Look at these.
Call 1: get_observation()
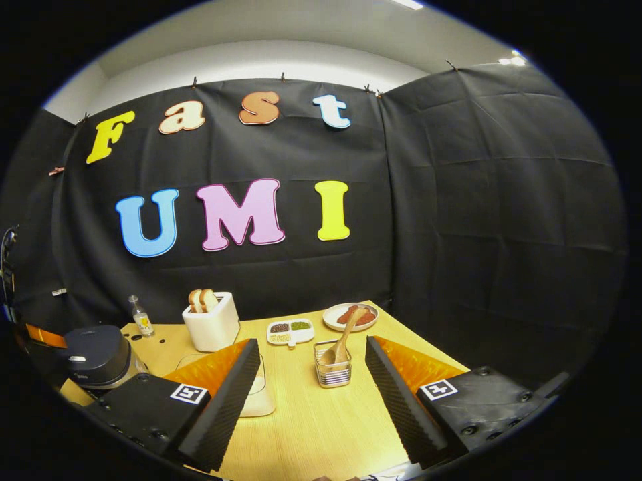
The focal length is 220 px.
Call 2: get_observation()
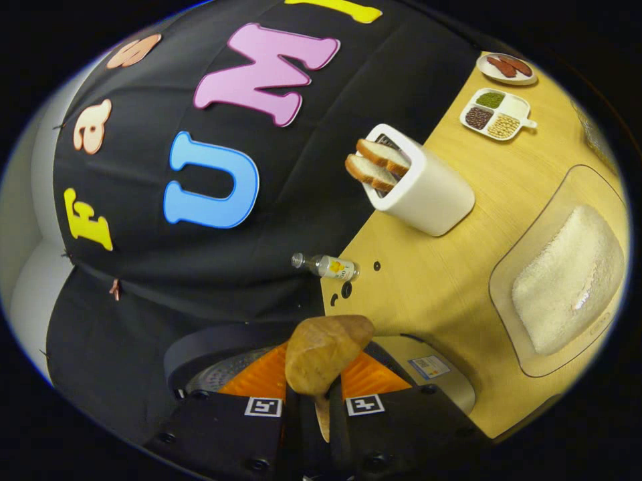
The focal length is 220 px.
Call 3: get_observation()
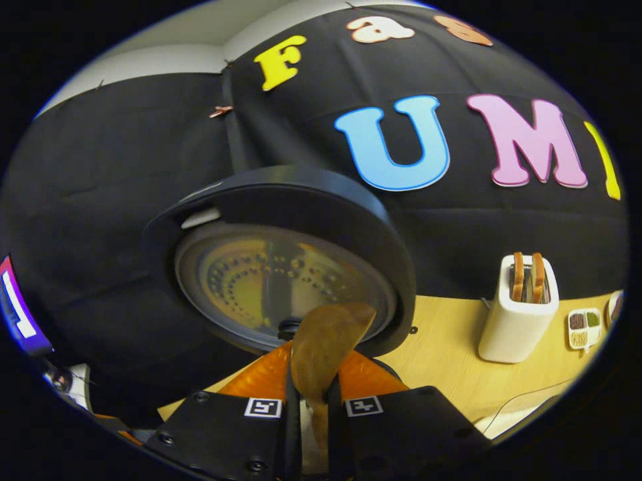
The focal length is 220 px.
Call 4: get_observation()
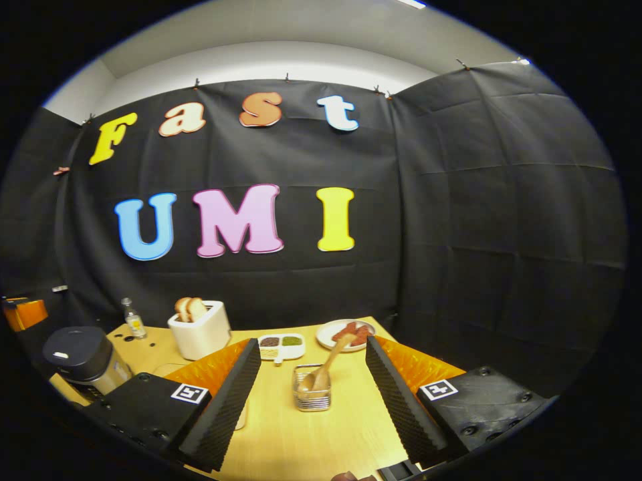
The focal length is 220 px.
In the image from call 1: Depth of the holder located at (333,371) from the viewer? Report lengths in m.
0.378m
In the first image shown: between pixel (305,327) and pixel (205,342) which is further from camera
Pixel (305,327)
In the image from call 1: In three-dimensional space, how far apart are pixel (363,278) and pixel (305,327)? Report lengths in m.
0.513m
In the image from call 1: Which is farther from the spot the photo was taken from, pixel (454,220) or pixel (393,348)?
Pixel (454,220)
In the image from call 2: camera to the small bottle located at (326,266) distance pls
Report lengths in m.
0.537m
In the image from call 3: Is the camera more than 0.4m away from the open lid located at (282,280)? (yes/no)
No
